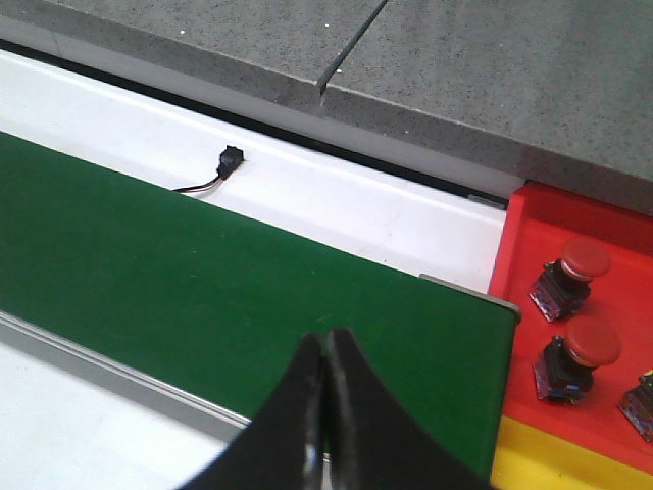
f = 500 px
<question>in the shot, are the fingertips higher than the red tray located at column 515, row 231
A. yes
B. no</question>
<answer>B.</answer>
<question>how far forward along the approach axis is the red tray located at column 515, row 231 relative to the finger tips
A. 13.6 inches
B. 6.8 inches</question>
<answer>A.</answer>
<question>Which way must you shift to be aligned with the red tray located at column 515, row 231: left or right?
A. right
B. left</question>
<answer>A.</answer>
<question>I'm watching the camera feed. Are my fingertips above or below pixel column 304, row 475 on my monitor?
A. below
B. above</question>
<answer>B.</answer>
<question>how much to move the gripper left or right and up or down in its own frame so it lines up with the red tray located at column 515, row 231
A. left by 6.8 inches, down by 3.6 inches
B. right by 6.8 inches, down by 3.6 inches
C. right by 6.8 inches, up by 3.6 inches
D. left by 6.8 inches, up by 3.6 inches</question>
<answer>B.</answer>
